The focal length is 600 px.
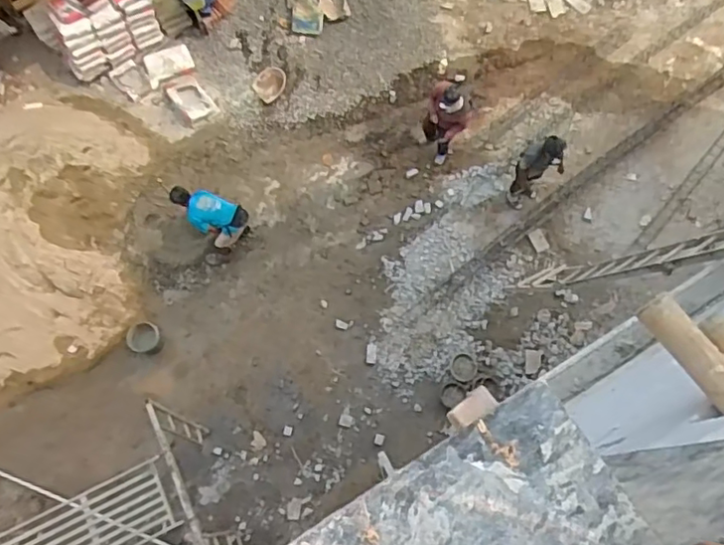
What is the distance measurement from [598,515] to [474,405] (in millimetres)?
139

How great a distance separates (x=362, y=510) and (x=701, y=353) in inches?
32.79

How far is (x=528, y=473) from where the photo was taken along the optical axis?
1.381 ft

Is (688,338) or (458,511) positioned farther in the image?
(688,338)

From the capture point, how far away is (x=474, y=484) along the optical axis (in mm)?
419

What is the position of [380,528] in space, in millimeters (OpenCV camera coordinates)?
(13, 174, 406)

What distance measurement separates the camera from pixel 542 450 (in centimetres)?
42.6

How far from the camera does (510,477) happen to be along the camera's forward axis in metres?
0.420

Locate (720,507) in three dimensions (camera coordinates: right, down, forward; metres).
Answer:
(0.311, 0.204, 0.517)

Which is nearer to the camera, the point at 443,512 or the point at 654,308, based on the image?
the point at 443,512

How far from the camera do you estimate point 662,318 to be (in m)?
1.038

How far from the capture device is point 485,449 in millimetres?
427

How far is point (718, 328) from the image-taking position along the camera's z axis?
3.460ft

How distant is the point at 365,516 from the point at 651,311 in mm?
826

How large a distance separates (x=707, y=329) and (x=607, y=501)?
2.571 ft

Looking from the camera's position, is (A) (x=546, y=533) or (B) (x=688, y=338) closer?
(A) (x=546, y=533)

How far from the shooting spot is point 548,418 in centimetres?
43.4

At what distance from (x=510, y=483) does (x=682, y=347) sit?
752 millimetres

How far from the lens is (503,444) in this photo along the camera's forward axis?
42.8 centimetres

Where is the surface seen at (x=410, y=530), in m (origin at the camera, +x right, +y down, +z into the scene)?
(0.033, 0.176, 0.408)

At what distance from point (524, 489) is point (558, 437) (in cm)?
4.5
